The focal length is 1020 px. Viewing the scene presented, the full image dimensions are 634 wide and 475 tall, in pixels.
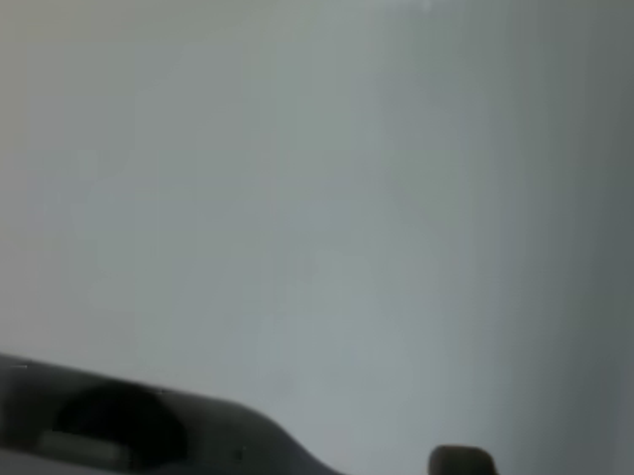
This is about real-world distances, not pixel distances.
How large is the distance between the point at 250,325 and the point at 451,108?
0.131m

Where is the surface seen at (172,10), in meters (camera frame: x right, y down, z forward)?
(-0.060, -0.094, 0.428)

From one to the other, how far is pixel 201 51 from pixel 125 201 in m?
0.074

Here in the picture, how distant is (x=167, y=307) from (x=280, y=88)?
11.1 centimetres

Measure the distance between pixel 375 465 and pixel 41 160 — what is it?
7.95 inches

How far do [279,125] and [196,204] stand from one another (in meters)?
0.051

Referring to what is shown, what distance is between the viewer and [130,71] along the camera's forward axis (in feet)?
1.430

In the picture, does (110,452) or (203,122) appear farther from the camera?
(110,452)

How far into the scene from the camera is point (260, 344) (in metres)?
0.460

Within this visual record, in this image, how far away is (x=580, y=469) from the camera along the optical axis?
1.508 feet

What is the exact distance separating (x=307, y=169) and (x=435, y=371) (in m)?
0.107

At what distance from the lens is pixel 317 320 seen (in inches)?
17.90

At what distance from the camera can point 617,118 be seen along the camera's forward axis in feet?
1.379

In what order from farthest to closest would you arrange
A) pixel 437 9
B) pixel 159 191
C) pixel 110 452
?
1. pixel 110 452
2. pixel 159 191
3. pixel 437 9

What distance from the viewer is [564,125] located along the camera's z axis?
42.3 centimetres

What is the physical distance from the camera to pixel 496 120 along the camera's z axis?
1.395 feet

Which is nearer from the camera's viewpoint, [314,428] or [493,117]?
[493,117]

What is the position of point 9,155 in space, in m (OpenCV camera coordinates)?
(-0.133, -0.035, 0.450)

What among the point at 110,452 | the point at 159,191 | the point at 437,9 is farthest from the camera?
the point at 110,452

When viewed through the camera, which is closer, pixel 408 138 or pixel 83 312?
pixel 408 138

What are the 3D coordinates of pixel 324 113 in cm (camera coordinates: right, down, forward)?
(0.3, -5.2, 43.2)

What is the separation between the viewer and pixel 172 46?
0.431m

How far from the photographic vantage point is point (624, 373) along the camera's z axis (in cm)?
44.6
